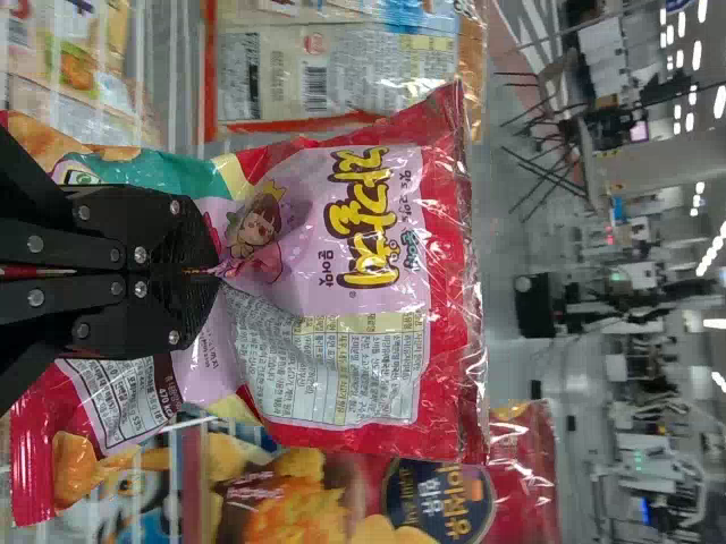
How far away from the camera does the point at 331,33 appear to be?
312 millimetres

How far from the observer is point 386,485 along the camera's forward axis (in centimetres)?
27.5

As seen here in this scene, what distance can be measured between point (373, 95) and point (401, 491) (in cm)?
26.5

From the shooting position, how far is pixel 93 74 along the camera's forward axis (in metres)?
0.43

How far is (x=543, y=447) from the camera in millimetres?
280

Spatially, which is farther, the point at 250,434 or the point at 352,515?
the point at 250,434

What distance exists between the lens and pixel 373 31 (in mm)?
311

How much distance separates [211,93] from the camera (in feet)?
1.08

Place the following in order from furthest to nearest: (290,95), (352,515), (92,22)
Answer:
(92,22), (290,95), (352,515)

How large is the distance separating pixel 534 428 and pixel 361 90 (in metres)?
0.26

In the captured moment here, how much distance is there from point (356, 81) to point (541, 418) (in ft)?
0.85

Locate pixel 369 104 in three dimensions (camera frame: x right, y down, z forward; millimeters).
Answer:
(1, -119, 321)

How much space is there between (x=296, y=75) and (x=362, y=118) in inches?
2.18

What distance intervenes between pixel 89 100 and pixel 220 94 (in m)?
0.19

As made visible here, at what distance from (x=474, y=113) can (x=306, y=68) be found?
4.96 inches

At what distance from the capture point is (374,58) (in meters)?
0.31

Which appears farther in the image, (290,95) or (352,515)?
(290,95)

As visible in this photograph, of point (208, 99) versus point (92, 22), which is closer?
point (208, 99)

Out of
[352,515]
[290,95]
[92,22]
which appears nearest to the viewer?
[352,515]

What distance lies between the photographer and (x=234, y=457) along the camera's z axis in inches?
11.94

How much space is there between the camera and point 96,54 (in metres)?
0.45

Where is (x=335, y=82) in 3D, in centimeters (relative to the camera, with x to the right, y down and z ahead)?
(-2.3, -13.3, 31.5)

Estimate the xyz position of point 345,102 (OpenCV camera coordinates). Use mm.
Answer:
(-16, -120, 320)
